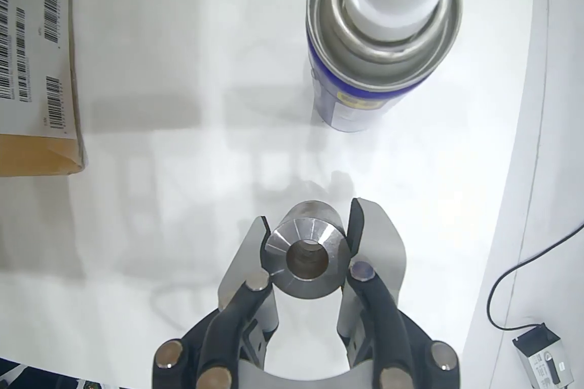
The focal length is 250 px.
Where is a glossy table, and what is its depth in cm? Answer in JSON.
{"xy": [167, 153], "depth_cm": 17.0}
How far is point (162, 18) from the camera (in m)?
0.15
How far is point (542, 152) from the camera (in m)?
0.69
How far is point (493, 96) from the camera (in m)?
0.15
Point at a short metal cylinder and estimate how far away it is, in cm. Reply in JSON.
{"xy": [306, 259], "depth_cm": 9.9}
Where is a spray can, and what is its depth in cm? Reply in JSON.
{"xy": [380, 37], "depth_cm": 6.1}
